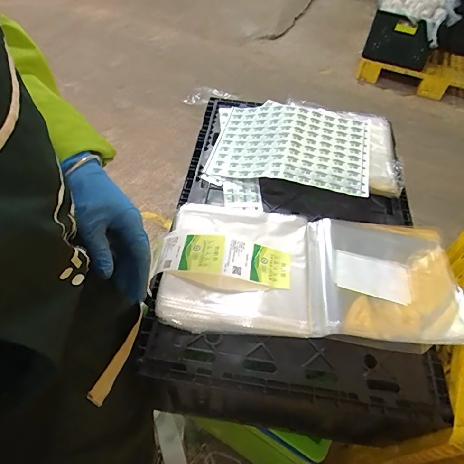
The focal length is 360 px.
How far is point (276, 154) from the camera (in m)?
0.67
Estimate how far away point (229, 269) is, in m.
0.51
